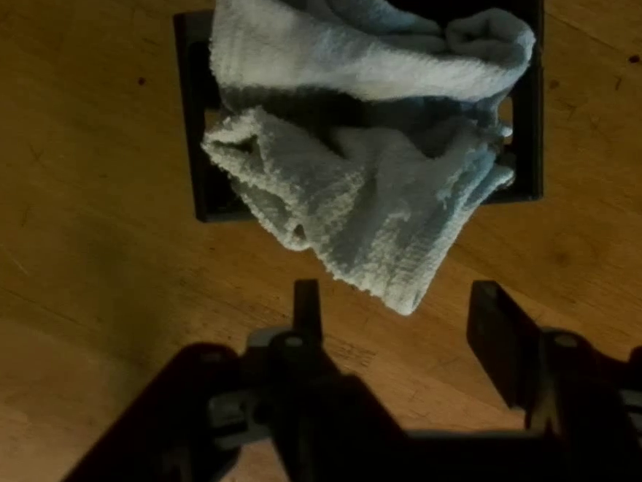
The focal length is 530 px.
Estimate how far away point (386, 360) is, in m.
0.36
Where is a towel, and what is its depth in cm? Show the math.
Location: (354, 142)
Edge pixels: (222, 119), (495, 162)
Span in pixels = sqrt((495 - 222)^2 + (162 - 119)^2) = 276 px
True span: about 9.8 cm
Depth = focal length * true span / span in pixels = 530 * 9.8 / 276 = 18.8 cm
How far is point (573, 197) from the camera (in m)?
0.33
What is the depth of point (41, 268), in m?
0.36
